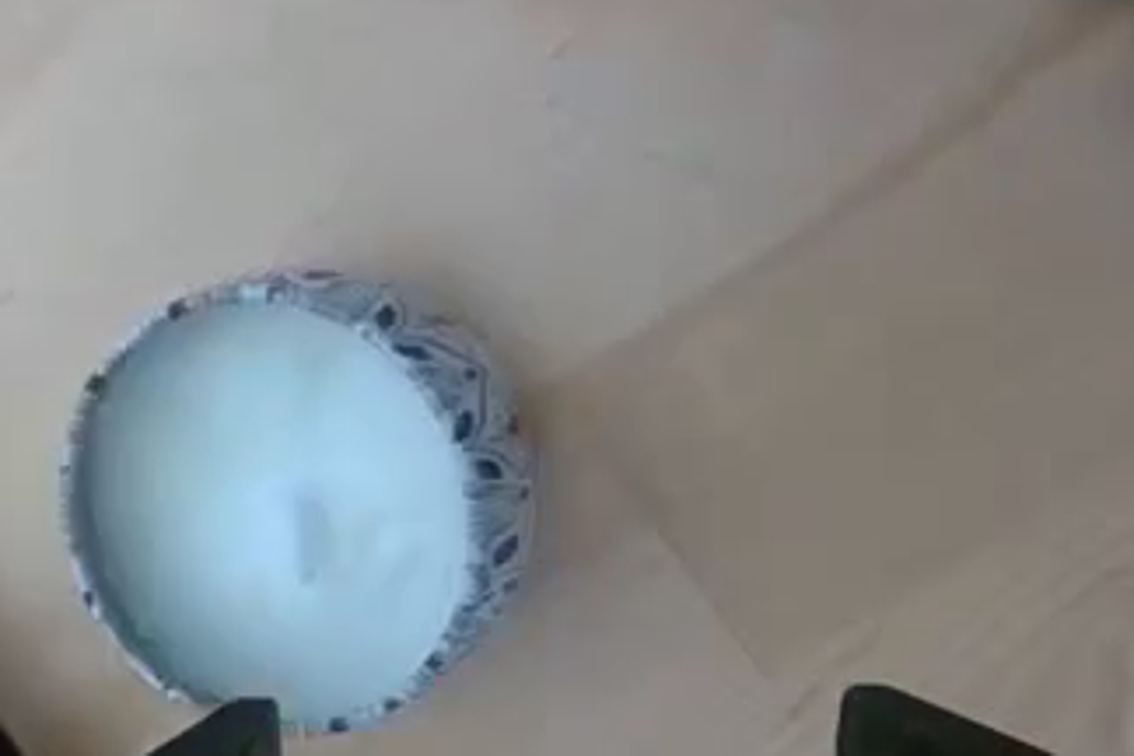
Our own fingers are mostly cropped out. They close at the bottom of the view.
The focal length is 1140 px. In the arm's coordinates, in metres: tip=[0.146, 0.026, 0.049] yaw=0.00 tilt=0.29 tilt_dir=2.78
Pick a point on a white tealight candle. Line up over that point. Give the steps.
White tealight candle: pixel (302, 505)
Where the gripper would land: (627, 564)
Error right in the image ~ -0.038 m
Error up in the image ~ 0.013 m
Image right, in the arm's axes = (cos(yaw), sin(yaw)) = (cos(0.00), sin(0.00)) = (1.000, 0.000)
Image up, in the arm's axes = (-sin(yaw), cos(yaw)) = (0.000, 1.000)
Move = error right * image right + error up * image up = -0.038 * (1.000, 0.000) + 0.013 * (0.000, 1.000) = (-0.038, 0.013) m
New position = tip + move = (0.146, 0.026) + (-0.038, 0.013) = (0.108, 0.039) m
Length of the move = sqrt((-0.038)**2 + 0.013**2) = 0.040 m
Lined up to begin with (within 0.02 m)? 0.040 >= 0.02, so no
